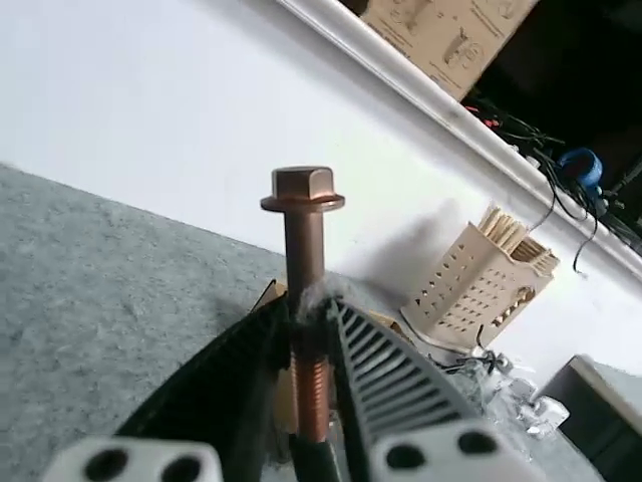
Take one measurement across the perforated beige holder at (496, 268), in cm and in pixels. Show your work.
Real span: about 13.8 cm
Edges: (444, 255), (514, 319)
Span in pixels = sqrt((514 - 444)^2 + (319 - 255)^2) = 95 px
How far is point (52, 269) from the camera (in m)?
0.313
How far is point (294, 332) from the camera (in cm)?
11.7
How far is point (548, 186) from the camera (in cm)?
67.4
